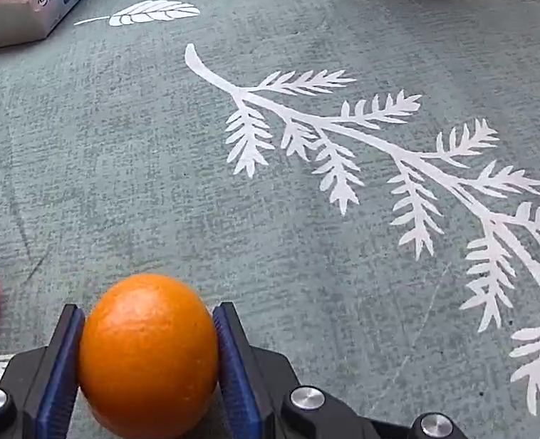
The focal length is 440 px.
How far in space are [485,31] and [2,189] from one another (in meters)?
0.291

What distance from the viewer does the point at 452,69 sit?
0.210m

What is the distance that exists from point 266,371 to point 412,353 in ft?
0.187

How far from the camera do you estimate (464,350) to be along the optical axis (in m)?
0.126

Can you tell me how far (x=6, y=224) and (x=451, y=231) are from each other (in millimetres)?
188

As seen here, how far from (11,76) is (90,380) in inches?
9.69

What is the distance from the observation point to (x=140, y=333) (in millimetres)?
96

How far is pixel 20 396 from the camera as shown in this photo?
73 mm

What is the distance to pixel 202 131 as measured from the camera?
0.197 metres

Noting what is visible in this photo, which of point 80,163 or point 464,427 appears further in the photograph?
point 80,163

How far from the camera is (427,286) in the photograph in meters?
0.140

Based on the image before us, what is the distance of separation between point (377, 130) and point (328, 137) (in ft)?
0.076

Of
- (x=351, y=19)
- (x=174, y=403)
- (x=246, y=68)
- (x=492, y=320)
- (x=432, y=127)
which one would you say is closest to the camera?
(x=174, y=403)

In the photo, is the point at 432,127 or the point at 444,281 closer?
the point at 444,281

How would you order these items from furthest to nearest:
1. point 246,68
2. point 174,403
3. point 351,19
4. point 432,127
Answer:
point 351,19 → point 246,68 → point 432,127 → point 174,403

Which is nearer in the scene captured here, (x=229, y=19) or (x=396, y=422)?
(x=396, y=422)

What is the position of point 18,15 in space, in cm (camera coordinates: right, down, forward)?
(-18.8, -16.3, 27.5)

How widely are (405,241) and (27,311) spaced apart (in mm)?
142

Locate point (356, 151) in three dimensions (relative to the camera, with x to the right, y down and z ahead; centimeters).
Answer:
(3.7, -2.7, 17.9)

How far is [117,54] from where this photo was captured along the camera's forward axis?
0.245 metres

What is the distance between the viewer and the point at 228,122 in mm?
197

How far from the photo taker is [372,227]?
6.17 inches

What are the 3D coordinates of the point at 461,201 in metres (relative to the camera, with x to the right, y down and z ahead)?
(0.076, -0.006, 0.161)
